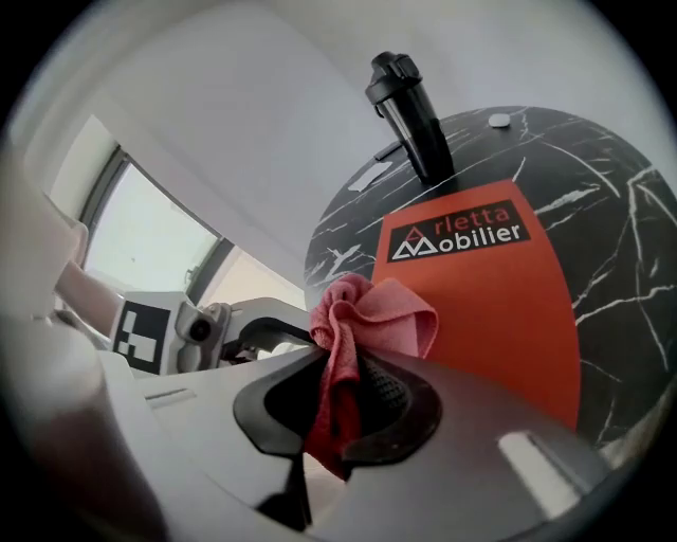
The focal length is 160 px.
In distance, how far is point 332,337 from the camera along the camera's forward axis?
0.100 metres

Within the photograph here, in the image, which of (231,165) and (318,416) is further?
(231,165)

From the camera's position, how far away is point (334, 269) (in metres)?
0.289

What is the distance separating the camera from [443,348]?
0.305ft

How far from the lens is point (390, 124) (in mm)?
195

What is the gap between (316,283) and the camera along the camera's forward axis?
30.3cm

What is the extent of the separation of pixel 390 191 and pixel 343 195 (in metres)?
0.203

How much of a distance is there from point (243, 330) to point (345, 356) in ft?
0.308

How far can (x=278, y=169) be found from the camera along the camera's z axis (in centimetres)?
56.5

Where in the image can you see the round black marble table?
(624,213)

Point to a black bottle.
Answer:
[407, 107]

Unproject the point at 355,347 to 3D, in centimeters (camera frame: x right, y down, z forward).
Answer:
(1.0, 5.0, 9.5)

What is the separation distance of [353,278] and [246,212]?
2.002ft

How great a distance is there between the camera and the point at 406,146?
215 millimetres

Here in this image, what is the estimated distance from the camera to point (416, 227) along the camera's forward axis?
0.169m

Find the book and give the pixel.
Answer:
[497,319]

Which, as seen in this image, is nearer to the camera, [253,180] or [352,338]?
[352,338]

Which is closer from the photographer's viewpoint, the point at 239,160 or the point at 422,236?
the point at 422,236

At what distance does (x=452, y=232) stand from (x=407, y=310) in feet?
0.313

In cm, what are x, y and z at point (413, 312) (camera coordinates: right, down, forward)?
(5.0, 3.0, 10.2)
